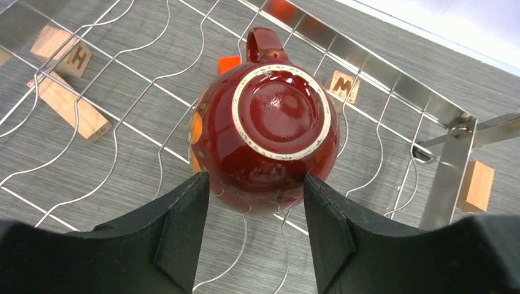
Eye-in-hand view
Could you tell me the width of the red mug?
Close to 88 millimeters.
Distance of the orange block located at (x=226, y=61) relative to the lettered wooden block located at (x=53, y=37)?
The distance is about 153 millimeters.
